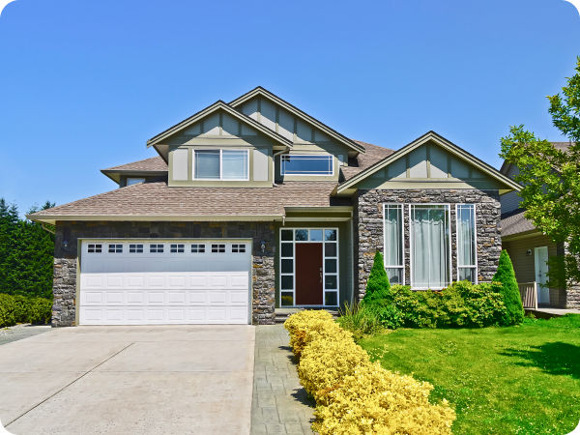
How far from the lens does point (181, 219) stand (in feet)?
44.7

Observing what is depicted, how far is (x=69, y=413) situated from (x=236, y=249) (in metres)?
8.40

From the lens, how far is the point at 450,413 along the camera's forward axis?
3.92 meters

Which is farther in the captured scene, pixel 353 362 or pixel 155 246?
pixel 155 246

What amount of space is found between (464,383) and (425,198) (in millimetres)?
7615

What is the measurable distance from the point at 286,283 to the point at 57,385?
943 cm

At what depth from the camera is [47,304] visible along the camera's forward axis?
14984mm

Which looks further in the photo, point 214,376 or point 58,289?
point 58,289

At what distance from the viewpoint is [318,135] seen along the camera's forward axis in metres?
17.5

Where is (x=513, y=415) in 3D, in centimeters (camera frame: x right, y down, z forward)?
(273, 241, 570)

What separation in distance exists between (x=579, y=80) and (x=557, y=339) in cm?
565

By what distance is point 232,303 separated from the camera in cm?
1389

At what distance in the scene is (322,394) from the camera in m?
5.14

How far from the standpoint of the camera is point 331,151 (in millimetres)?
17469

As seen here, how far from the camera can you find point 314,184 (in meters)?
17.0

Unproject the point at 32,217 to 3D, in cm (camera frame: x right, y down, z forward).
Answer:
(-736, 1, 1333)

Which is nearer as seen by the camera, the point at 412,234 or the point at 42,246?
the point at 412,234

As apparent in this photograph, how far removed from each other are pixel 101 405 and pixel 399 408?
4147 mm

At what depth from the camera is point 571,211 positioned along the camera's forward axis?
859 cm

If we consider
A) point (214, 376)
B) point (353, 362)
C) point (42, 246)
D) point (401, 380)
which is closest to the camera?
point (401, 380)

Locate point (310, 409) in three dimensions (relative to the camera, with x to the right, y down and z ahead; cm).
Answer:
(27, 249, 606)

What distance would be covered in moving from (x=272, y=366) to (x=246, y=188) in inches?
328

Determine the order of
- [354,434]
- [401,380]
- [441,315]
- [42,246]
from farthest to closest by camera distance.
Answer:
[42,246] → [441,315] → [401,380] → [354,434]
